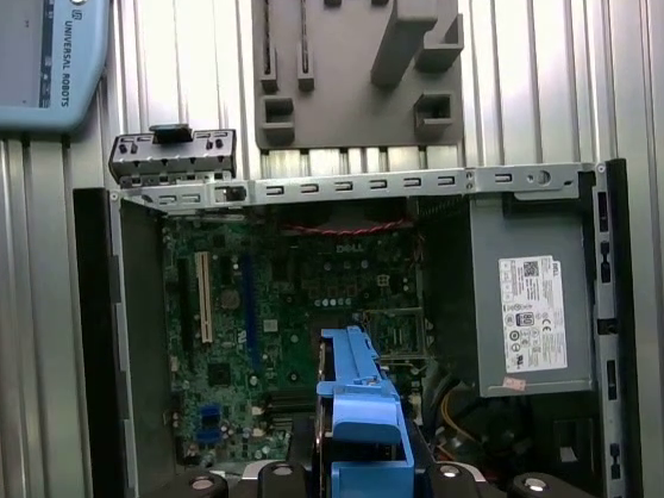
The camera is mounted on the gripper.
Determine whether the fixture plate @ [348, 50] or the case @ [98, 324] is closer to the camera. The case
Determine whether the table @ [657, 62] or the power supply @ [526, 312] is closer to the camera. The power supply
Determine whether pixel [589, 174] or the motherboard @ [276, 312] is closer to the camera. Pixel [589, 174]
Estimate the distance that separates the power supply @ [526, 312] and the fixture plate @ [348, 50]. I need it in centimeters. 30.5 cm
Please tell me the depth of pixel [600, 69] as seen from the camera. I need it in centimeters. 48.9 cm
How far away does pixel [501, 7] sit from the point where this was shot, in centimeters? 48.6 cm
For this image, determine the depth of pixel [240, 157]. I need it in centimeters. 47.2 cm
Give the 3D distance separating the motherboard @ [276, 312] and the table @ [657, 62]. I need it in centimeters. 46.7 cm
